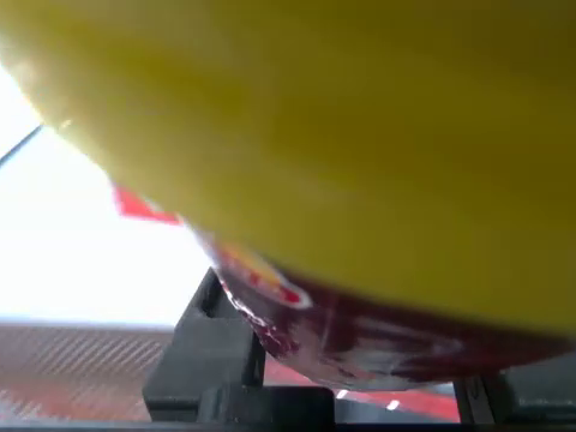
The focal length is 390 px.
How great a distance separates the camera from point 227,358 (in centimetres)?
7.6

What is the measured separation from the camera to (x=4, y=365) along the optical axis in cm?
36.4

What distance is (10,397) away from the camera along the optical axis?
368 millimetres

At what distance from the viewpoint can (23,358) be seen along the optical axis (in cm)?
35.7

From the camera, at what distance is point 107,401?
357mm

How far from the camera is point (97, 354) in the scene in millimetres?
342

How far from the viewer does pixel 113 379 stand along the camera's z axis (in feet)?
1.174
